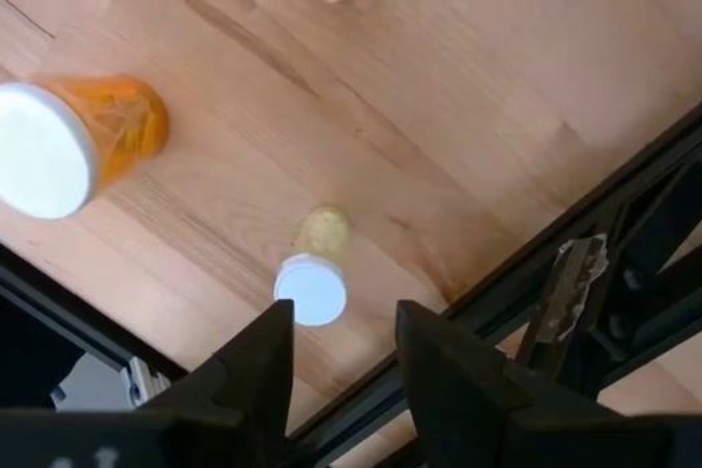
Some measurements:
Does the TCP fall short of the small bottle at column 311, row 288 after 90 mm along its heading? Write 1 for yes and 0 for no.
0
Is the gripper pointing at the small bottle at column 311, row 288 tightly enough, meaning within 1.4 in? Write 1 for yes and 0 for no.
1
